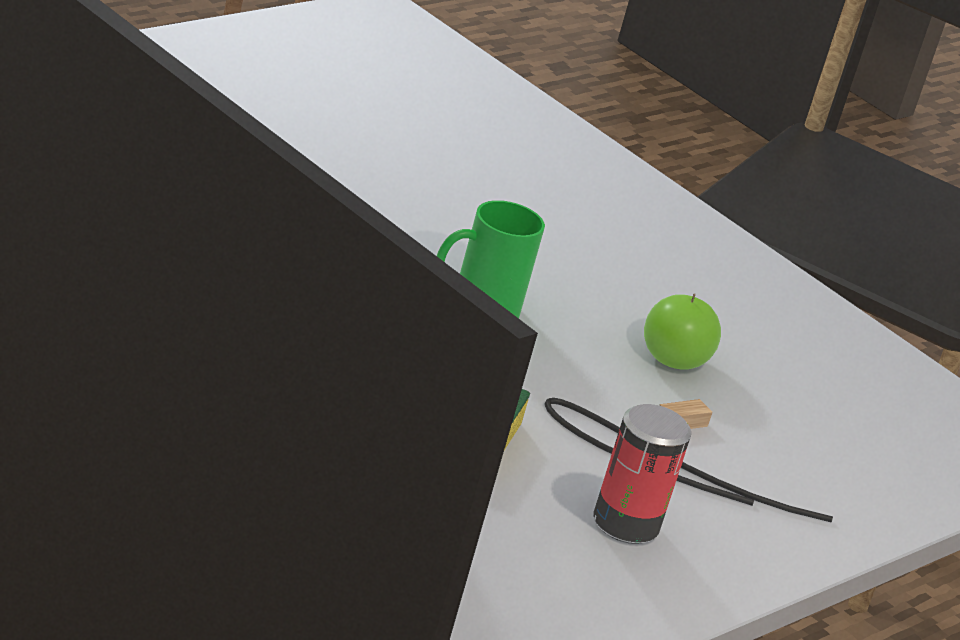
> Tell me if the mug at 500,251 is nearer to the camera than 1.4m.
No
> Find the distance between the surface at 678,304 and the camera. Use m.
2.91m
> Depth difference? the surface at 546,149 vs. the can at 641,473. Use m.
0.71m
> How far back from the lens is the surface at 246,172? Use m.
2.24m
> Which is nearest the camera out of the surface at 518,269 and the surface at 103,409?
The surface at 103,409
> From where this photo was taken, how far away is the surface at 672,330? Use m.
2.90m
> What's the distance between the mug at 500,251 and the can at 641,473? Use m.
0.38m
